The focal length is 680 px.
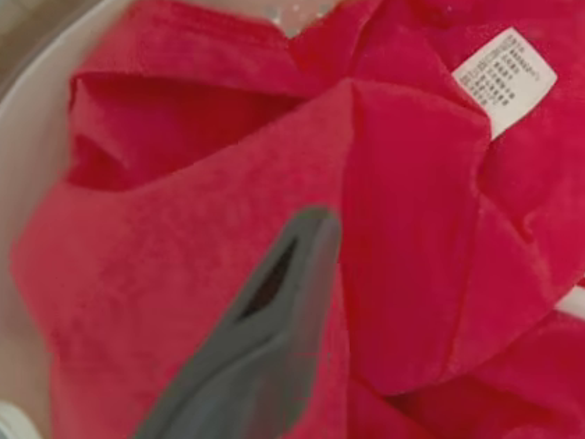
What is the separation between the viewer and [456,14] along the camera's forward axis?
0.624ft

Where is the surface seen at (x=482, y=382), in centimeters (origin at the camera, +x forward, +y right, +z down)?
(18.1, 5.1, 4.5)

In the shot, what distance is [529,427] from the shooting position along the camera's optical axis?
173 millimetres

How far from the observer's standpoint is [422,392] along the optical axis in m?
0.185

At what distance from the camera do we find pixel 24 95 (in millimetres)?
164

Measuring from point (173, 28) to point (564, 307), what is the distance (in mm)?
126

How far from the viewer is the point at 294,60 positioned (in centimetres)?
18.5

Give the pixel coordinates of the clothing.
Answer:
[181,251]

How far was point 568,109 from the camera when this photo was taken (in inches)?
6.94

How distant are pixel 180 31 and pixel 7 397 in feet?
0.296

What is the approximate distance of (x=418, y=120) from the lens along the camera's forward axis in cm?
17.0

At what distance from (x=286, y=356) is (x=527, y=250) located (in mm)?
107

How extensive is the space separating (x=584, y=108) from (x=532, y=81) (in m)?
0.016

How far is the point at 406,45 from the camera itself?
184 mm

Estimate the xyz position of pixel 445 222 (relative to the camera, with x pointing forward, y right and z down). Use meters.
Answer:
(0.173, 0.039, 0.001)
